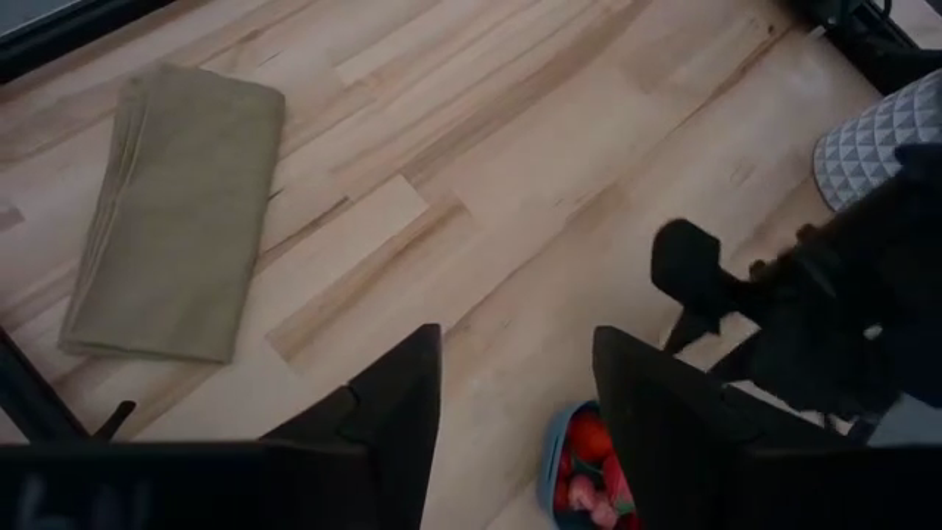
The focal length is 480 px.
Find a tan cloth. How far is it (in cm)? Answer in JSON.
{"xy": [171, 245], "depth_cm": 36.9}
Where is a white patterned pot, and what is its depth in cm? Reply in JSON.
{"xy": [855, 161], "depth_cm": 48.0}
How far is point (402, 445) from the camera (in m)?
0.070
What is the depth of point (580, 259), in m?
0.451
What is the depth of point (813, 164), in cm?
53.7
